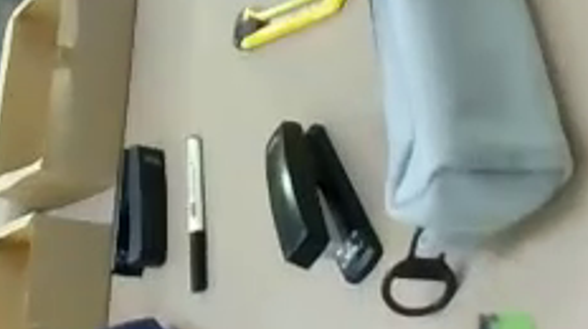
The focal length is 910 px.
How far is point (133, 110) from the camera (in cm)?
91.9
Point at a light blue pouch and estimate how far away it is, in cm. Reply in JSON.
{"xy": [460, 51], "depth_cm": 41.5}
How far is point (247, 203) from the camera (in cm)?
68.7
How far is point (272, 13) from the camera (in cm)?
70.0
